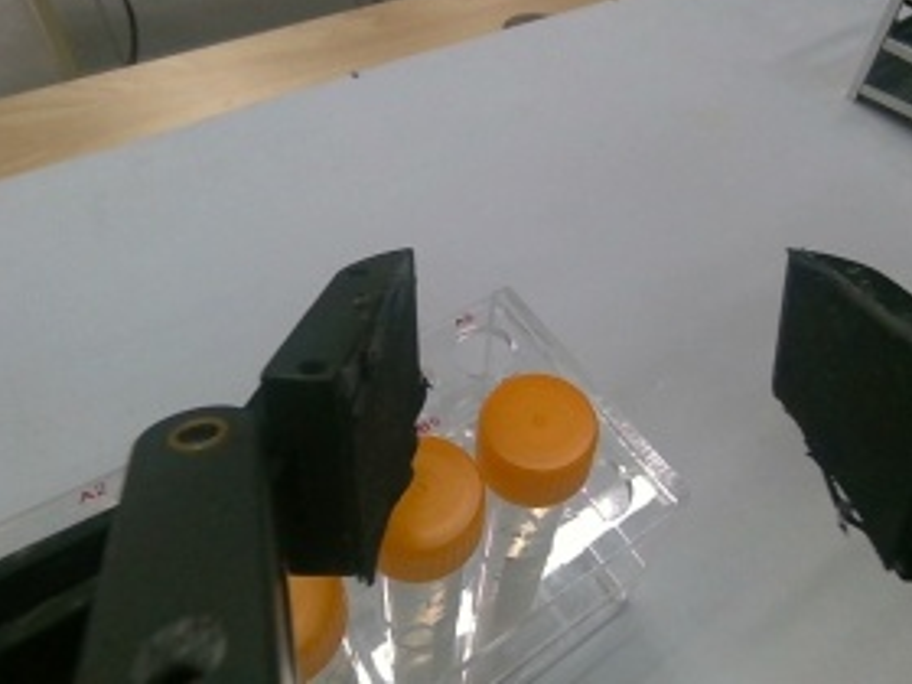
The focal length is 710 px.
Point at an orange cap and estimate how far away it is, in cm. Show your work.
Pixel: (539, 425)
Edges: (537, 376), (537, 506)
Apparent size = 506 - 376 = 130 px
True size ~ 2.2 cm
Distance from the camera = focal length * true size / apparent size = 710 * 2.2 / 130 = 12.0 cm
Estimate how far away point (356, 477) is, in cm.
7.2
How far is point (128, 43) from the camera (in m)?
1.43
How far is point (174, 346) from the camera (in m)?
0.27
